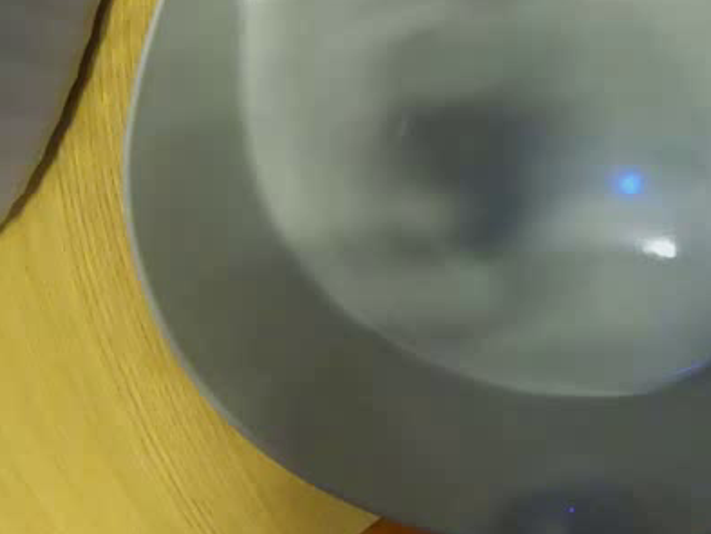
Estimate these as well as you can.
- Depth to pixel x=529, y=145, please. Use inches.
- About 4.7 in
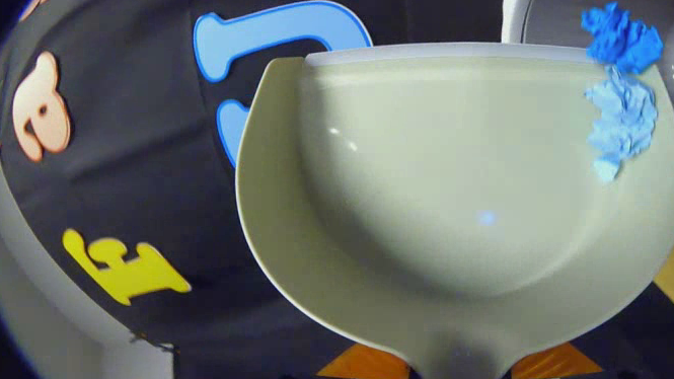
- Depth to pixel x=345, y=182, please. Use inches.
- About 5.3 in
